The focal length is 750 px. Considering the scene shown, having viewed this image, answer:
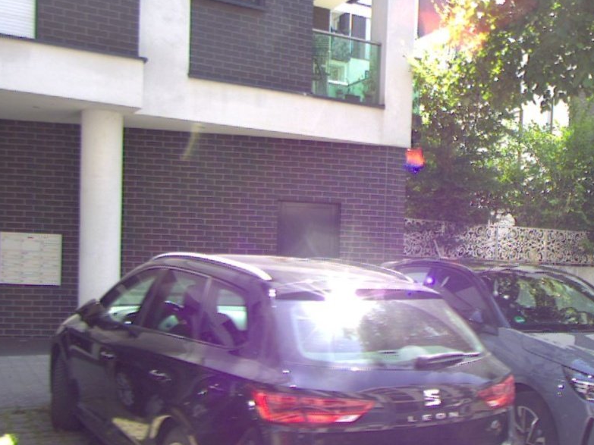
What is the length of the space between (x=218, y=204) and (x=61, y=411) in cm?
597

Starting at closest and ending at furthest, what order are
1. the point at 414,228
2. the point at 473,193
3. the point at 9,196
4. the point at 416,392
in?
the point at 416,392
the point at 9,196
the point at 414,228
the point at 473,193

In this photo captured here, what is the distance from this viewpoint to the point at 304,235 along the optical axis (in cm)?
1173

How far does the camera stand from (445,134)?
40.6ft

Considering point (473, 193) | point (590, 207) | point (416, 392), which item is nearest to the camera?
point (416, 392)

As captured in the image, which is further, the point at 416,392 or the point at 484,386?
the point at 484,386

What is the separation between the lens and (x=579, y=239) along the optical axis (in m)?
13.5

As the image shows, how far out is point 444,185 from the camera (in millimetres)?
12335

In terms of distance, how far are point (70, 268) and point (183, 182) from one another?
2.01 metres

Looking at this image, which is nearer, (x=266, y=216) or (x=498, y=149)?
(x=266, y=216)

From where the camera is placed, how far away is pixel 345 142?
1162cm

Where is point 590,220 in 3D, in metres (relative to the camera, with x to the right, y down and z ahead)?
(5.68, -0.06, 13.99)

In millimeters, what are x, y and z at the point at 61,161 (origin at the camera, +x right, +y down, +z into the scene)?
(-3313, -821, 11197)

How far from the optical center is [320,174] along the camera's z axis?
11590mm

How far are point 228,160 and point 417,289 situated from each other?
25.5ft

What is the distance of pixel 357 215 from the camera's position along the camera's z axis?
11.6 meters

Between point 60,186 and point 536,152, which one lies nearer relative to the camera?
point 60,186

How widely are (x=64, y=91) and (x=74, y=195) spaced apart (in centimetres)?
141

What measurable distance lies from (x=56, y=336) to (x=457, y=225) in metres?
6.52

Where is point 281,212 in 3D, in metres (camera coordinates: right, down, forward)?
(-0.23, -0.14, 11.74)

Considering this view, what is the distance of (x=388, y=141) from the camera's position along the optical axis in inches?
459

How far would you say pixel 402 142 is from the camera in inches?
465

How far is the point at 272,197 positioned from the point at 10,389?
5.32 m
